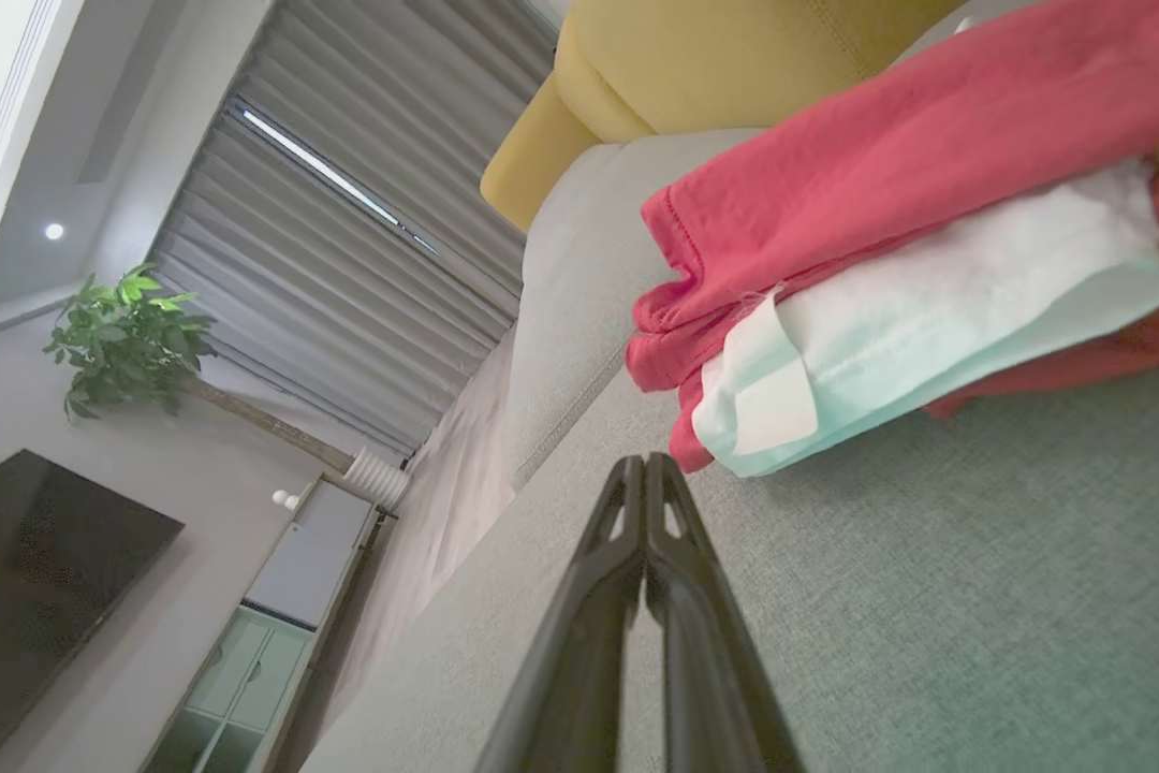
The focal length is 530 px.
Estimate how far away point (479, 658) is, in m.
0.315
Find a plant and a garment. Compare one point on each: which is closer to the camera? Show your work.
Plant: at (128, 337), depth ~ 257.3 cm
Garment: at (918, 183), depth ~ 14.4 cm
Compare the depths: 14.4 < 257.3
Closer: garment
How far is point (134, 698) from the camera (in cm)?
186.8
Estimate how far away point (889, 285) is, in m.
0.145
